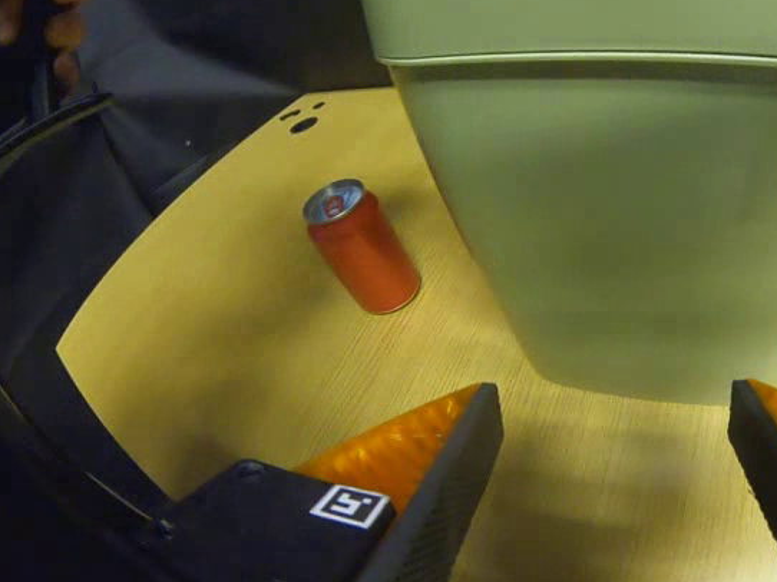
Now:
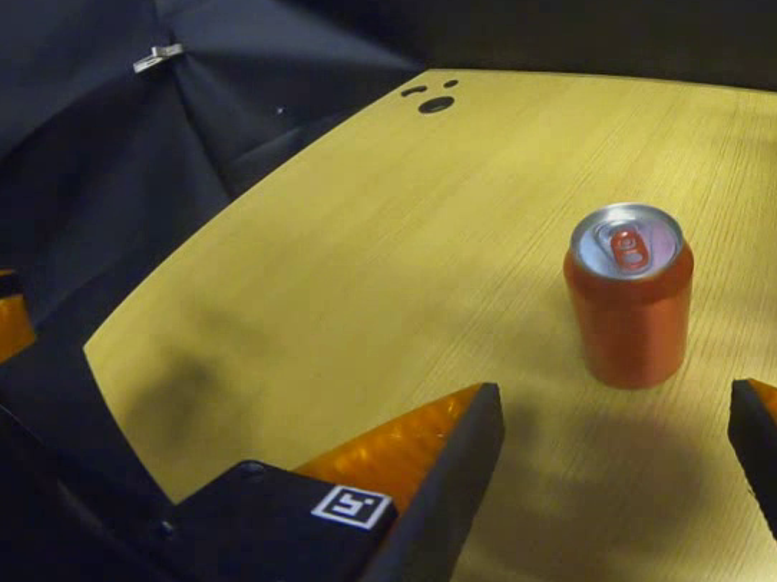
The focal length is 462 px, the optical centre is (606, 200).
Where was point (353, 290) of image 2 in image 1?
[231, 271]
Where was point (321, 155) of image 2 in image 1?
[218, 176]
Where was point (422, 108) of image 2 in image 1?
[293, 129]
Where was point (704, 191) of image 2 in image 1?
hidden
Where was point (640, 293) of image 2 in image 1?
[340, 236]
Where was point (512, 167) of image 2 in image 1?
[343, 169]
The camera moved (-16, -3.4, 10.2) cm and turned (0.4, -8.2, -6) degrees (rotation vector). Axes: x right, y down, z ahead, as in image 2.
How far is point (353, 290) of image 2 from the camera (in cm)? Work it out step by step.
In image 1: (231, 271)
Lens distortion: too large to triangulate
Estimated depth ≈ 34.6 cm
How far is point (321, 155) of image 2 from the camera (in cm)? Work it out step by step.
In image 1: (218, 176)
Lens distortion: too large to triangulate
Estimated depth ≈ 55.9 cm
